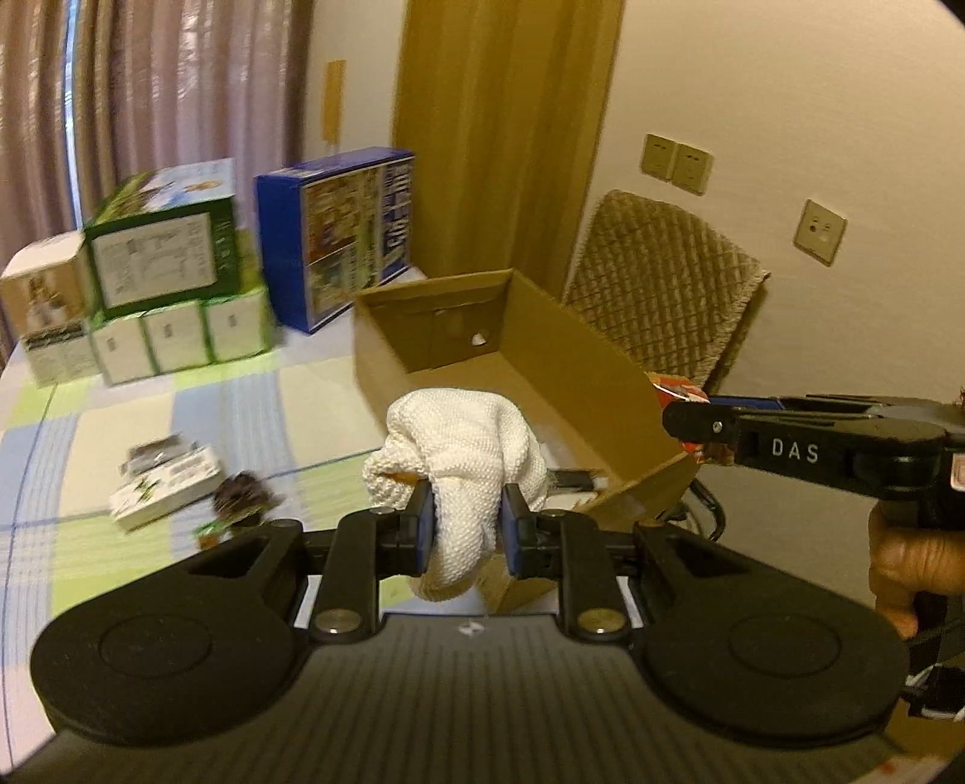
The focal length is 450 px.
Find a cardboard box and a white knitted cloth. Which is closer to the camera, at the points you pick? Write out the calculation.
Cardboard box: at (333, 219), depth ~ 57.9 cm
White knitted cloth: at (467, 439), depth ~ 15.3 cm
Comparison: 15.3 < 57.9
Closer to the camera: white knitted cloth
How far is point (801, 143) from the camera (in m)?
0.538
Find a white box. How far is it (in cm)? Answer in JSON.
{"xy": [175, 327], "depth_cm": 48.9}
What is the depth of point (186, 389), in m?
0.502
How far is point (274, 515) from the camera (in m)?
0.393
